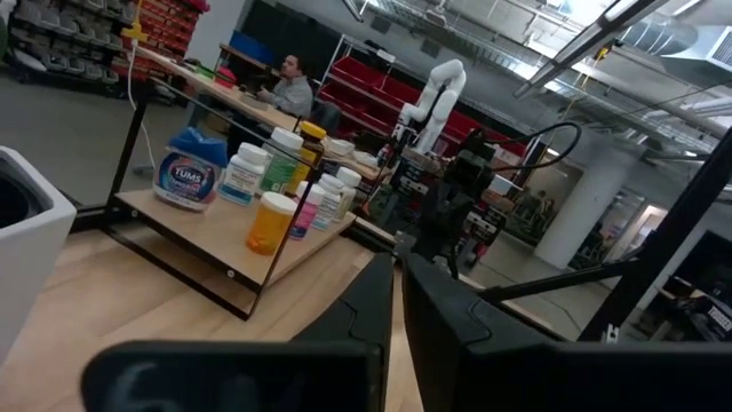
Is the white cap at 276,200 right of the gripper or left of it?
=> Hmm, left.
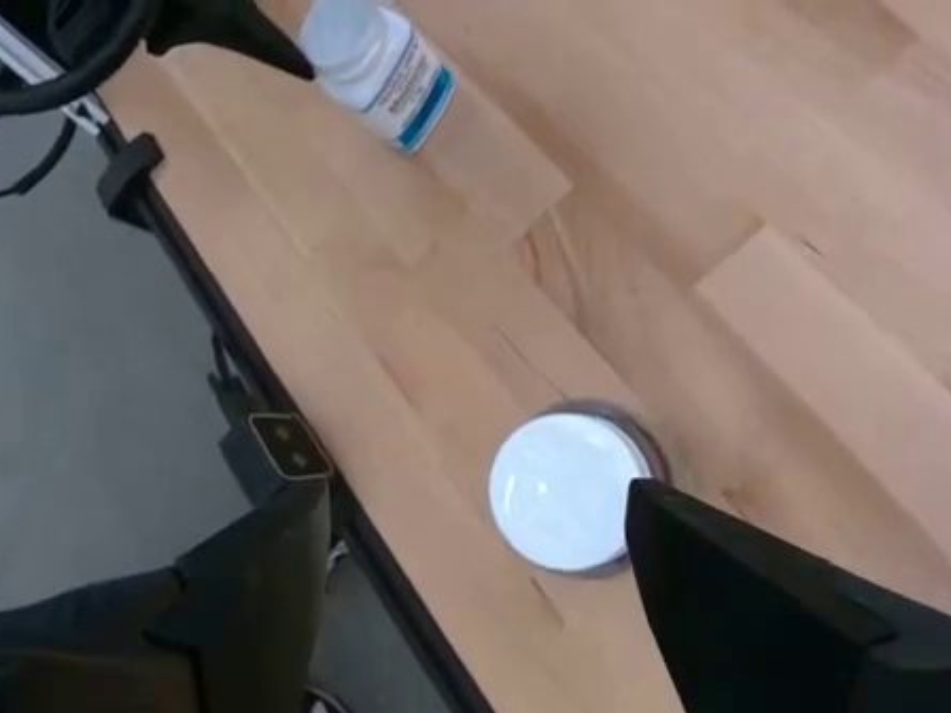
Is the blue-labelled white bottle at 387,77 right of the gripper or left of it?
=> Hmm, left.
